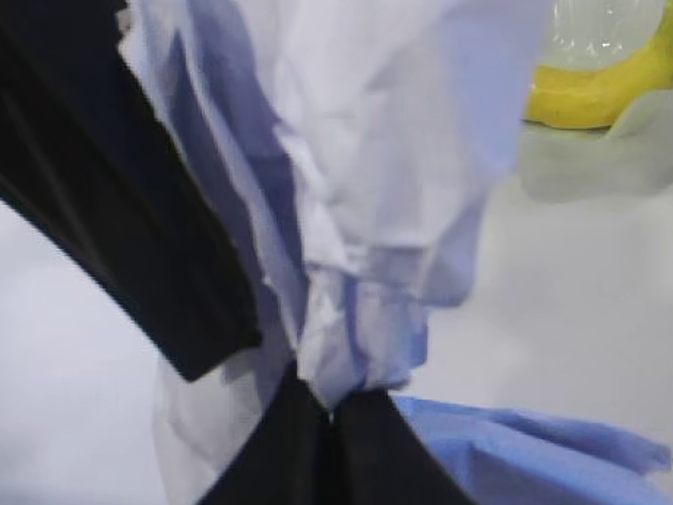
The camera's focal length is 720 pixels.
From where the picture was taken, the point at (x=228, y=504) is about 3.0 in away.
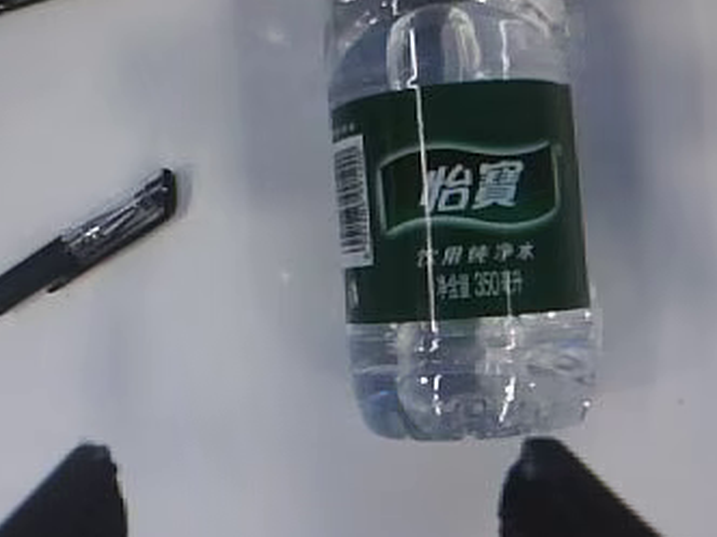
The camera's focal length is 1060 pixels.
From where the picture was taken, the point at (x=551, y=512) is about 3.9 in away.
